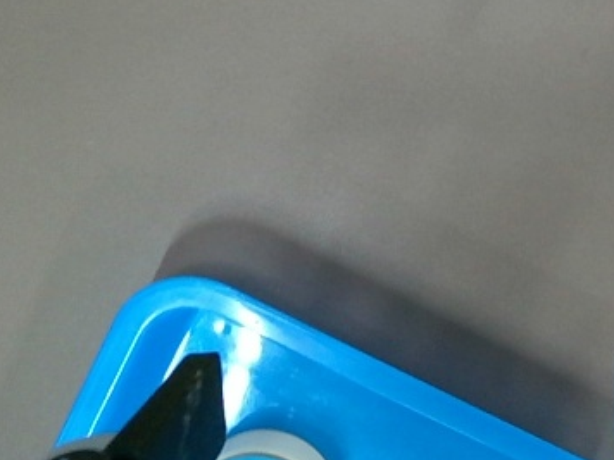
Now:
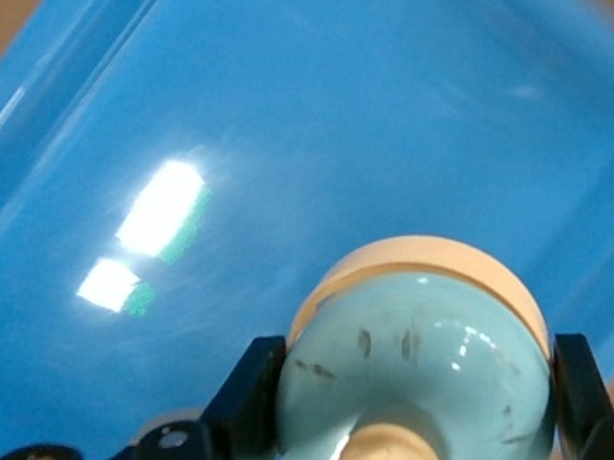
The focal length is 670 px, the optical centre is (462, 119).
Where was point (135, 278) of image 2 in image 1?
out of view
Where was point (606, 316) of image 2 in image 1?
out of view
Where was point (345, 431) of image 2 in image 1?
out of view
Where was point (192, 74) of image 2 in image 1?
out of view
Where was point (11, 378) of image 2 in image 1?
out of view
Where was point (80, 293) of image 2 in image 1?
out of view
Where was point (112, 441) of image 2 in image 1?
out of view
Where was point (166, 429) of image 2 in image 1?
on the gripper
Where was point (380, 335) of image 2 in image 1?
out of view
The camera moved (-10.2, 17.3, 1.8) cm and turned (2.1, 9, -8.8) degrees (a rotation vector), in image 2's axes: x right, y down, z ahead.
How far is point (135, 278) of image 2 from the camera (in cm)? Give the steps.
In image 1: out of view, so can't triangulate
Depth: about 28.0 cm
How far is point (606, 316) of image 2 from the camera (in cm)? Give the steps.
In image 1: out of view, so can't triangulate
Depth: about 28.7 cm
